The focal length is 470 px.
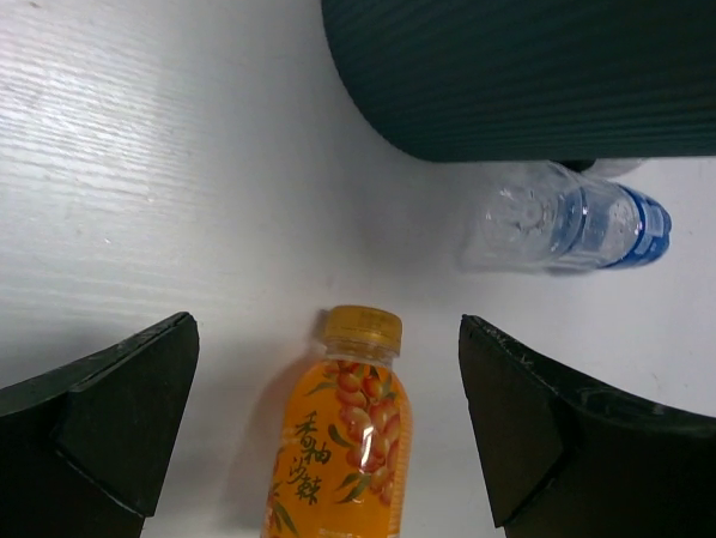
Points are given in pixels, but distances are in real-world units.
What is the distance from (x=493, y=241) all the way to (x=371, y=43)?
0.519 ft

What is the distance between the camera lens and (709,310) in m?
0.57

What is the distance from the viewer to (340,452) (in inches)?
7.97

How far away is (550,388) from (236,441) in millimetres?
186

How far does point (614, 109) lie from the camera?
0.16 metres

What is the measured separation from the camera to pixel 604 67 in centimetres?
14.6

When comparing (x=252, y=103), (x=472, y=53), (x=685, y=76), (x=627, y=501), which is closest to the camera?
(x=627, y=501)

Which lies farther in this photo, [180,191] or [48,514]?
[180,191]

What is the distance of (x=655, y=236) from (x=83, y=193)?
35.8cm

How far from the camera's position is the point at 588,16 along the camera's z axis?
138 mm

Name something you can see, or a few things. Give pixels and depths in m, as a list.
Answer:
- bin (544,70): 0.161 m

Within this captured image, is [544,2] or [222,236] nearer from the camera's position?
[544,2]

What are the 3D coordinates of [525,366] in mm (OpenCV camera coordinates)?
(35, 20, 100)

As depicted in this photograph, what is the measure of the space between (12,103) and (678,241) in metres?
0.57

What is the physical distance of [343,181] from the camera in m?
0.26

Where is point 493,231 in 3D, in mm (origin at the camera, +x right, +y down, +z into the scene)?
(91, -25, 318)

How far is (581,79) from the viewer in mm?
155

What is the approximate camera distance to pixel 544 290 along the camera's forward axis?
1.217ft
